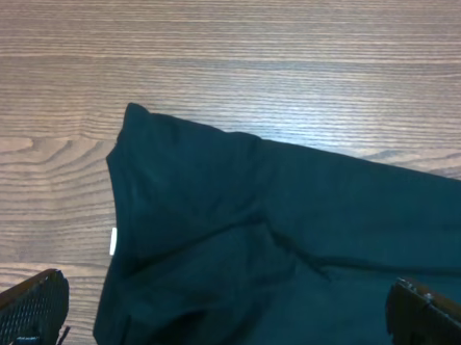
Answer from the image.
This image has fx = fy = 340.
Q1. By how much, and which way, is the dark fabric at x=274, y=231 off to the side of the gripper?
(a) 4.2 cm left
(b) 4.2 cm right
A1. b

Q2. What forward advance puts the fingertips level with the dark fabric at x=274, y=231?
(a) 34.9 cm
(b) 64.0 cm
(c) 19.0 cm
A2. c

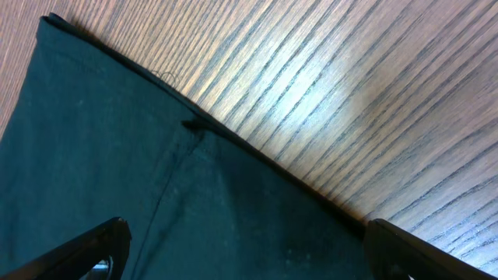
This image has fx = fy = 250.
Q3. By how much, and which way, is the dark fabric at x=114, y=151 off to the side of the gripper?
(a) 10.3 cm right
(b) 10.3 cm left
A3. b

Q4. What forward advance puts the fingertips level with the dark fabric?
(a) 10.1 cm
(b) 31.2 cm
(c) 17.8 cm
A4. a

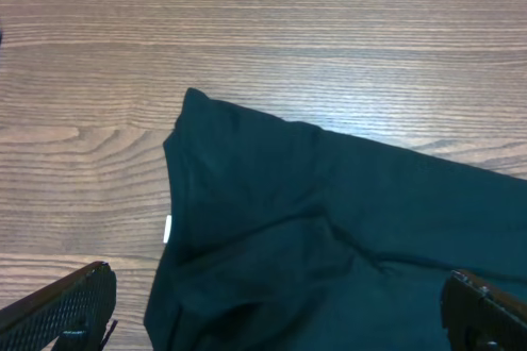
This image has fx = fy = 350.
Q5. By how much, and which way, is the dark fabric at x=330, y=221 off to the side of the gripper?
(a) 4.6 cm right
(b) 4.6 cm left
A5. a

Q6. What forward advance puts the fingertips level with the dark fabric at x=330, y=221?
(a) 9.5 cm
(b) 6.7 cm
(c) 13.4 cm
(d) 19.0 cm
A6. d

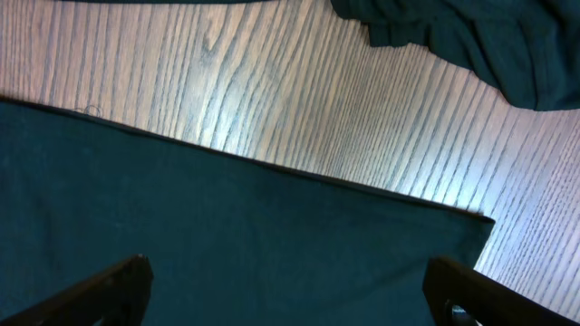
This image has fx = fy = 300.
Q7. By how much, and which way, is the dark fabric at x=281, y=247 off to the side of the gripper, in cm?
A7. 0.6 cm left.

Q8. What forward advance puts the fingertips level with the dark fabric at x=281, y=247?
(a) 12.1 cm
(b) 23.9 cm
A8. a

